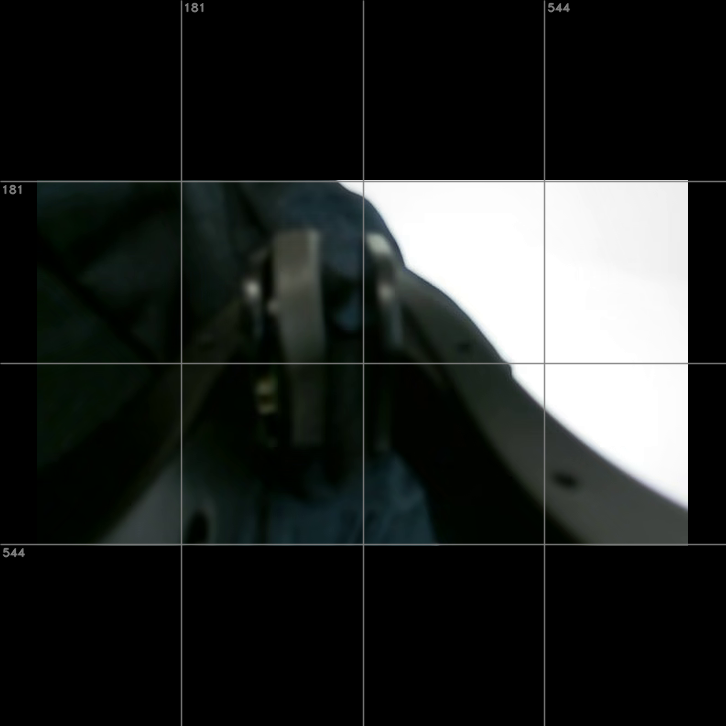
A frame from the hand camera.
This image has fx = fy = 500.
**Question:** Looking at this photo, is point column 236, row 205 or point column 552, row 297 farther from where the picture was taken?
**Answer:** point column 552, row 297

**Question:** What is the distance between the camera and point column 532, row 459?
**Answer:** about 6.2 cm

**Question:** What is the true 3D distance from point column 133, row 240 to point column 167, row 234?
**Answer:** about 0.8 cm

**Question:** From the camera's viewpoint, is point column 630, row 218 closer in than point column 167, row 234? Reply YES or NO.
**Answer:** NO

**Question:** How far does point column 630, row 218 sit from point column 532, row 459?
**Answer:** about 16.4 cm

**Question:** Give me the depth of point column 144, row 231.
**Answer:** about 12.1 cm

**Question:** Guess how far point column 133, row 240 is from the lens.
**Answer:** about 11.9 cm

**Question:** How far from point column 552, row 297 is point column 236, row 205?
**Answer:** about 11.0 cm

